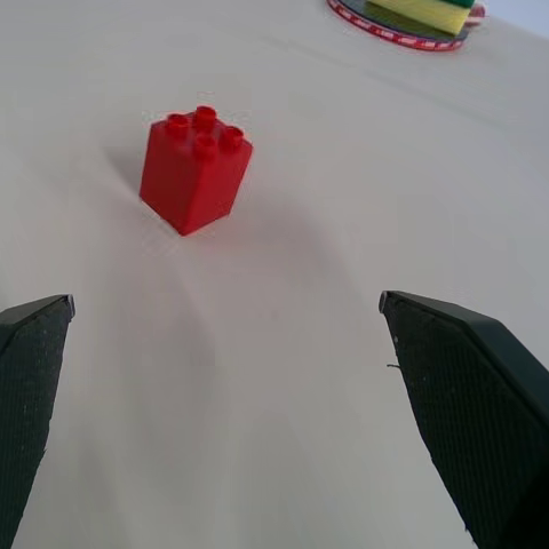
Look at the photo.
width of the red cube - 4.4 cm
